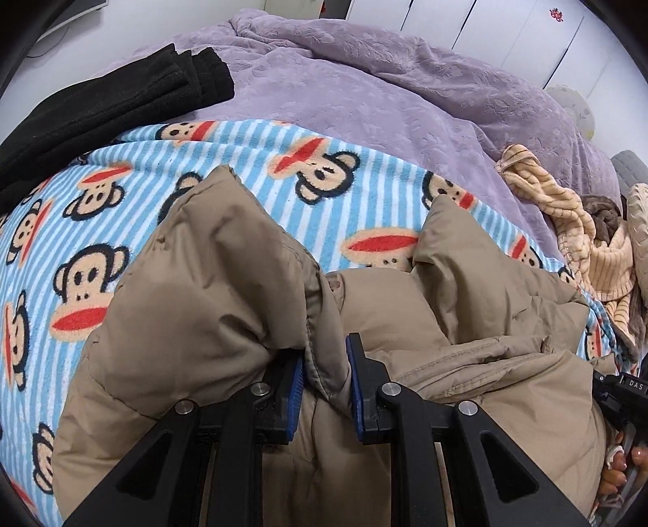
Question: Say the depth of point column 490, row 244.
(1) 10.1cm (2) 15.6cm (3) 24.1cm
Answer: (2)

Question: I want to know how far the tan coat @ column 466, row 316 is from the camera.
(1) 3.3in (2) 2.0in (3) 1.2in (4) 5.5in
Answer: (4)

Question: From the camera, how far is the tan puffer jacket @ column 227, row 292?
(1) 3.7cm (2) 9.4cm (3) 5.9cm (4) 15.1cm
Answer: (2)

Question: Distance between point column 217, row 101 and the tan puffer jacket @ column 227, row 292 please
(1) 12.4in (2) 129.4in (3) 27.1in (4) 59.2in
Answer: (1)

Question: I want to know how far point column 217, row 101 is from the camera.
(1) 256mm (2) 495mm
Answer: (1)

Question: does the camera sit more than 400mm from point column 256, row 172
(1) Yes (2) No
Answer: (2)

